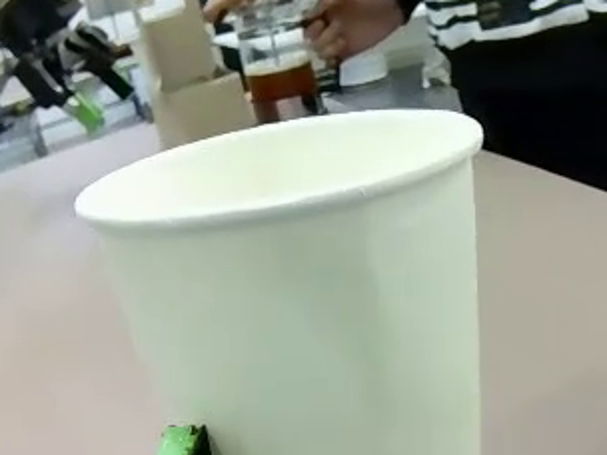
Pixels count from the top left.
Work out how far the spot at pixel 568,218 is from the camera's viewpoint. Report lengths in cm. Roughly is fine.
48 centimeters.
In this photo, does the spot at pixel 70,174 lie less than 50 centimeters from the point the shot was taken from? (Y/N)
N.
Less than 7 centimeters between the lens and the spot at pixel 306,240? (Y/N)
N.
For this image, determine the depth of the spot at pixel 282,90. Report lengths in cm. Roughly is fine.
89 centimeters.
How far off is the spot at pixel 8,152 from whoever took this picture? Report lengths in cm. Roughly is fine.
229 centimeters.
